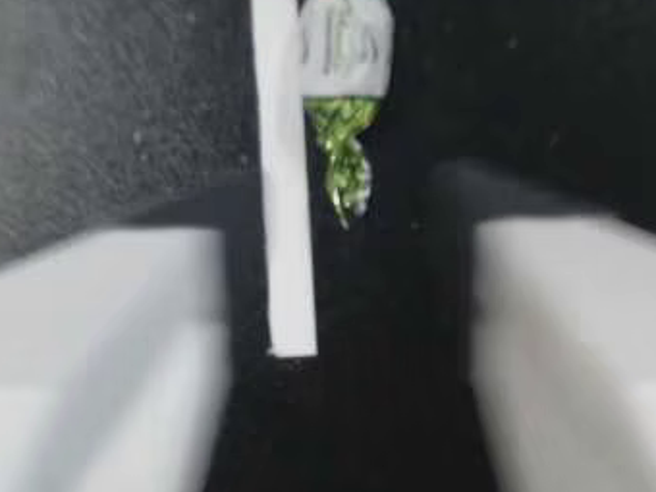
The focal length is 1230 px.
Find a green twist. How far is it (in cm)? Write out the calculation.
Location: (340, 118)
Edge pixels: (341, 99), (341, 224)
Size in pixels = 224 − 99 = 125 px
Physical size ≈ 2.5 cm
Distance from the camera = focal length × physical size / size in pixels = 1230 × 2.5 / 125 = 24.6 cm
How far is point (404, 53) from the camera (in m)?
0.247
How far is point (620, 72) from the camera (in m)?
0.247
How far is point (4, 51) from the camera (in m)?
0.249
